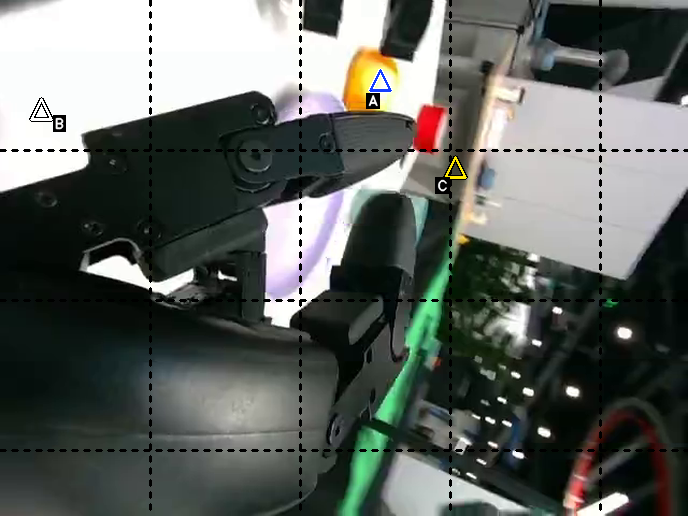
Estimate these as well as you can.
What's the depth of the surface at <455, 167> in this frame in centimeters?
227.7

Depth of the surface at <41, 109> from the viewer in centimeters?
17.7

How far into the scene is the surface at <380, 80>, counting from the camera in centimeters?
46.0

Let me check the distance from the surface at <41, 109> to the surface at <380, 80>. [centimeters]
35.5

